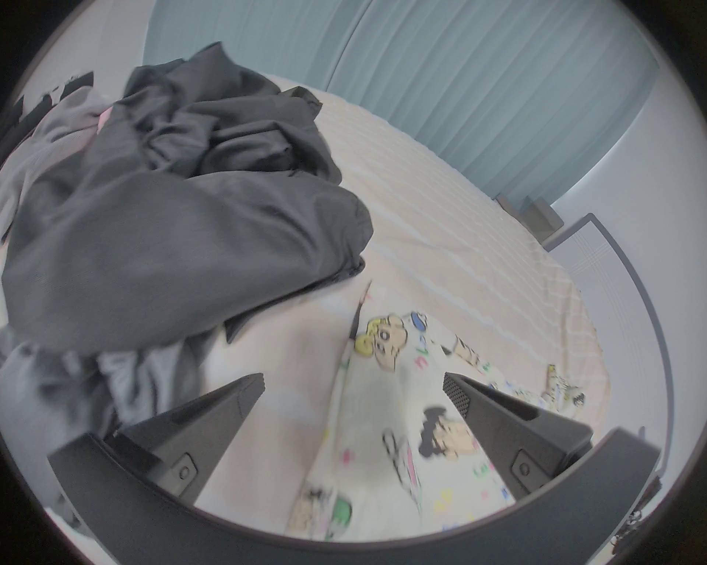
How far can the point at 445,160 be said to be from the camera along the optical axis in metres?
1.003

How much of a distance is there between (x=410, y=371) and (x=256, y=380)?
0.109 metres

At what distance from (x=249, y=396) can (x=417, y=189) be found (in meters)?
0.395

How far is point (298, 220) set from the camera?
3.23 inches

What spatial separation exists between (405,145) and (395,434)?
715 millimetres

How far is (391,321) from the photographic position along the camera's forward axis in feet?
0.507

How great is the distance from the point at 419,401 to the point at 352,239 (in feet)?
0.407

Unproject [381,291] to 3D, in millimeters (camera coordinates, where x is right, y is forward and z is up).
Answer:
(25, 167, -7)

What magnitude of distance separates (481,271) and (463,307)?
4.88 inches

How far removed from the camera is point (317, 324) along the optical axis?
0.127 metres

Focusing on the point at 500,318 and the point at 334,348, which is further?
the point at 500,318

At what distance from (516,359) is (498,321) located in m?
0.065

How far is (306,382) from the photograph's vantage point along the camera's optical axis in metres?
0.105

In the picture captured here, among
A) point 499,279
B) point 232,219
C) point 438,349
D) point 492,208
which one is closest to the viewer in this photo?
point 232,219

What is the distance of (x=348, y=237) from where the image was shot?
103 millimetres

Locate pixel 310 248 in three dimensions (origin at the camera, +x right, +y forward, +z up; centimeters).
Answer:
(-1.9, 8.5, 1.6)

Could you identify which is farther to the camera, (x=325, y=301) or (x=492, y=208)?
(x=492, y=208)

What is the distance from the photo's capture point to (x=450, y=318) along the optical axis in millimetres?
189

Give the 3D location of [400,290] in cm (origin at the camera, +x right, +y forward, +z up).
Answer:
(4.5, 17.7, -0.7)

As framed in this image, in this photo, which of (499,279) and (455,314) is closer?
(455,314)

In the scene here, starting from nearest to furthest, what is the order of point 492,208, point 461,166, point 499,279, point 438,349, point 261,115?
1. point 261,115
2. point 438,349
3. point 499,279
4. point 492,208
5. point 461,166

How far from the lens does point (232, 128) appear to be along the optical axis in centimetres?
9.7

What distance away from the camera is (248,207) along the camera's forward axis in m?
0.069
